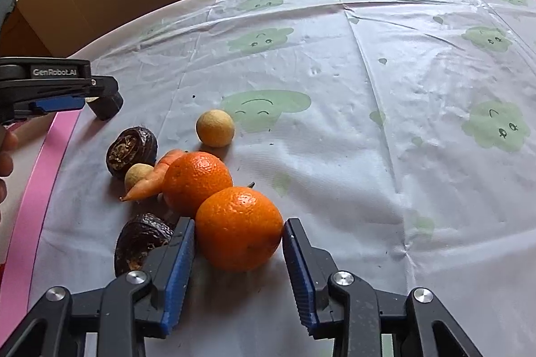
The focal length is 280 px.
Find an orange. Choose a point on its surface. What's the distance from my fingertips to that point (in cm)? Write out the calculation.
Where the fingertips would meet: pixel (240, 228), depth ~ 12.9 cm
Orange: pixel (238, 224), depth ~ 11.2 cm
Forward = object depth - fingertip depth = 11.2 - 12.9 = -1.7 cm
Right of the fingertips ~ -0.1 cm
Down from the fingertips ~ -0.6 cm
Straight-line distance = sqrt(forward**2 + right**2 + down**2) = sqrt((-1.7)**2 + (-0.1)**2 + (-0.6)**2) = 1.8 cm
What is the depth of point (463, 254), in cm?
9.5
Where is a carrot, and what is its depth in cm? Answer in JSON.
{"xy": [148, 186], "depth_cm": 15.2}
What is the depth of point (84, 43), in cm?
137.3
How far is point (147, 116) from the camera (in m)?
0.243
